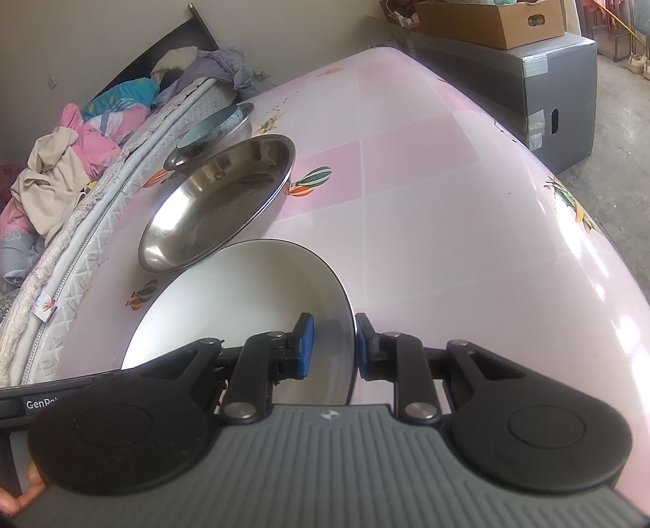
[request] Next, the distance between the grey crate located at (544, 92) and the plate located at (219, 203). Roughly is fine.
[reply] ~77 centimetres
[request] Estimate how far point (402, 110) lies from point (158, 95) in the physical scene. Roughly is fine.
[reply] ~167 centimetres
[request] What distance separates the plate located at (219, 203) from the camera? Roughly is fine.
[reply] ~34 centimetres
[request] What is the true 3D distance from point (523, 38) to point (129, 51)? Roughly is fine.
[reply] ~228 centimetres
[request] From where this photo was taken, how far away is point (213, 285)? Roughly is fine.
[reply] ~20 centimetres
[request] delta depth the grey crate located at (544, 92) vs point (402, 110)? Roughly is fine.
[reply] ~21 centimetres
